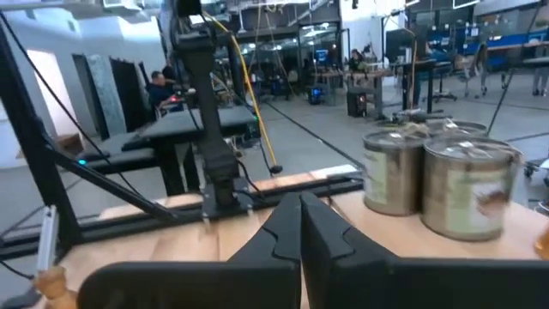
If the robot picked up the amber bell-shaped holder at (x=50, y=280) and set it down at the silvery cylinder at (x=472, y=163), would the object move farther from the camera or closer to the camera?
closer

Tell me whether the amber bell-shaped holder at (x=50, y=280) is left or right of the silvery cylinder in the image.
left

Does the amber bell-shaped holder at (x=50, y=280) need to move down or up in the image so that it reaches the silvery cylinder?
up

